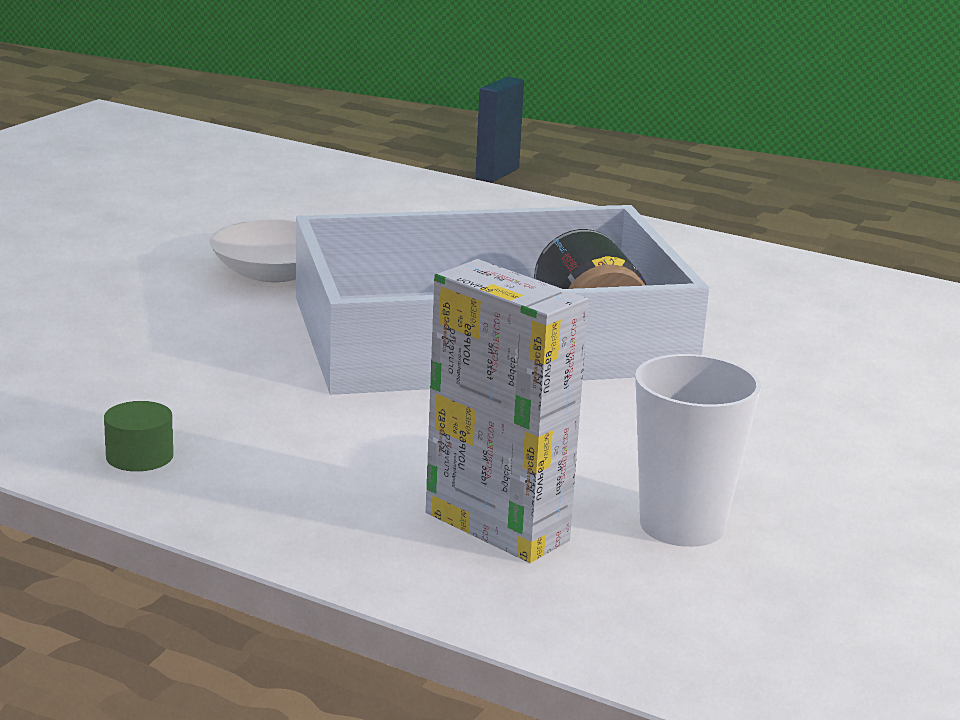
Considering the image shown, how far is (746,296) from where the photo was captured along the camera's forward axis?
151.4cm

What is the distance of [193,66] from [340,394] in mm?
3729

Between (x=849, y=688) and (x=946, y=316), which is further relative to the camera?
(x=946, y=316)

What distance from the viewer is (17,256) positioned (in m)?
1.522

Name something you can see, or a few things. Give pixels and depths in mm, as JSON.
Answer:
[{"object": "cup", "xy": [691, 444], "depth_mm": 1060}, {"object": "box", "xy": [505, 407], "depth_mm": 1045}]

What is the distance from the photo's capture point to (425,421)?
4.105 feet

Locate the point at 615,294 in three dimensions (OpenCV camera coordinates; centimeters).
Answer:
(10.5, -5.1, 130.7)

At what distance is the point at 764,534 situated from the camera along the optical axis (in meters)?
1.119

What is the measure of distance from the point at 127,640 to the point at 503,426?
1.274 meters

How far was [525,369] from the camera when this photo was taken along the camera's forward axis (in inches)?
40.34

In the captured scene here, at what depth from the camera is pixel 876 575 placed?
1.077 metres

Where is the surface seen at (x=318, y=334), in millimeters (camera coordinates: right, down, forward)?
(-128, -20, 1332)

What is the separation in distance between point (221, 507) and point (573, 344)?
268 millimetres

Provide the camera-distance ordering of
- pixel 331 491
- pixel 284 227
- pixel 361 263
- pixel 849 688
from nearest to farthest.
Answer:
pixel 849 688
pixel 331 491
pixel 361 263
pixel 284 227

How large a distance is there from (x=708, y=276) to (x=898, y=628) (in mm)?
588

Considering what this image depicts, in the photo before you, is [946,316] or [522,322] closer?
[522,322]

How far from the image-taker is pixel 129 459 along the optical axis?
115.5 cm

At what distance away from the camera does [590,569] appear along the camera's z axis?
1068mm
